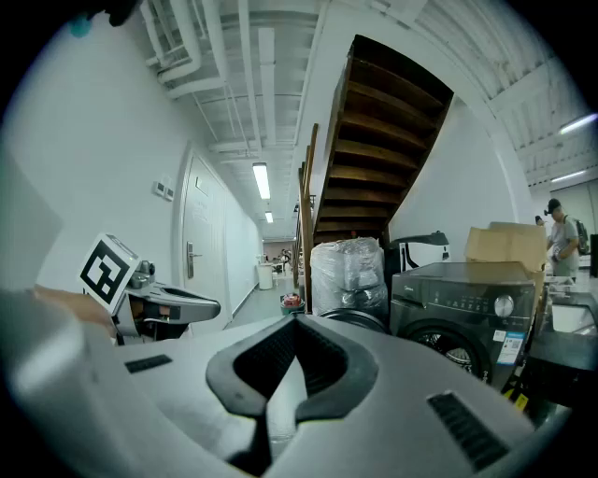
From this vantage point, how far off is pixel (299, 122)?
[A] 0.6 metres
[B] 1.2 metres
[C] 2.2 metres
B

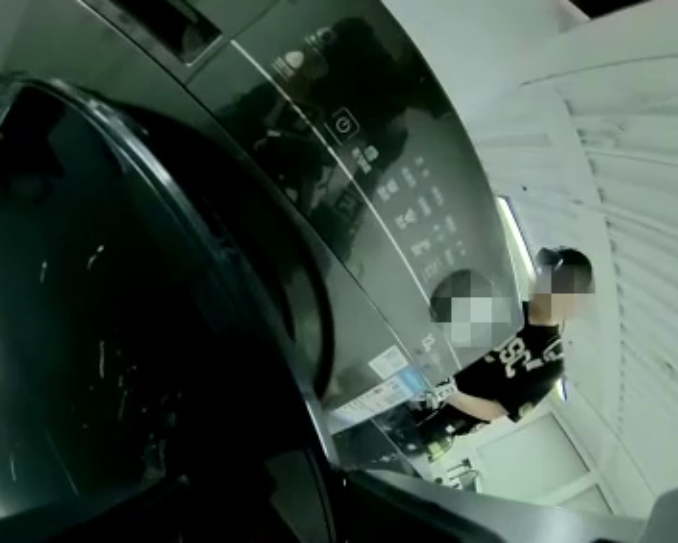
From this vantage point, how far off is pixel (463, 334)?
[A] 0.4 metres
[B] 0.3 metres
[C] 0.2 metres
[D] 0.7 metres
B

